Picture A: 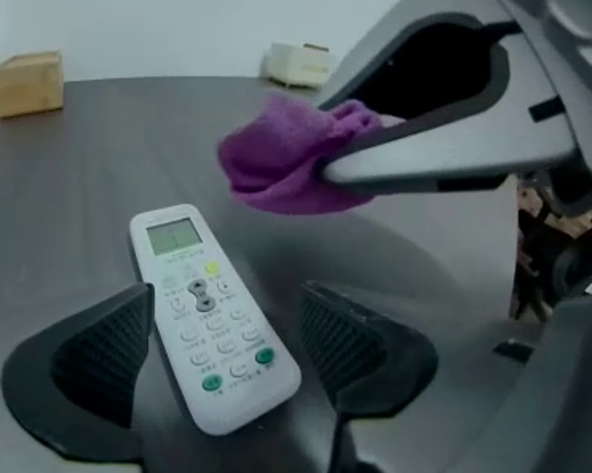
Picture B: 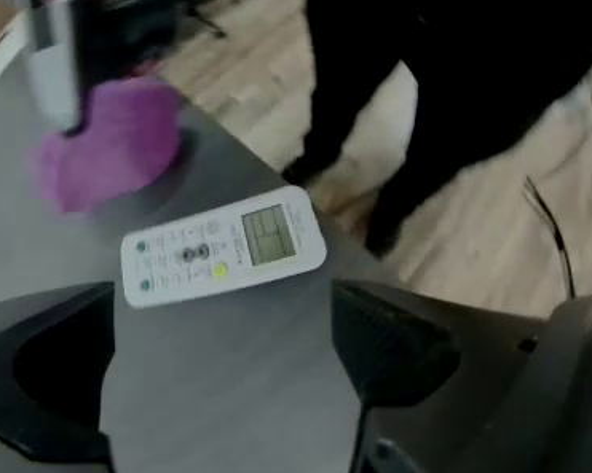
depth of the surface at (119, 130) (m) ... 0.100
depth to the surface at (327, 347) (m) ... 0.148
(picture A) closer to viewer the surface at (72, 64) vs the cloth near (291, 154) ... cloth near (291, 154)
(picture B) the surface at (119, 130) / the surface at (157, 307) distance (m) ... 0.125
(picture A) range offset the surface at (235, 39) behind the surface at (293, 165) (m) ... 0.421
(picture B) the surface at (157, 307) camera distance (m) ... 0.155
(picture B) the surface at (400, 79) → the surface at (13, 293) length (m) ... 1.335
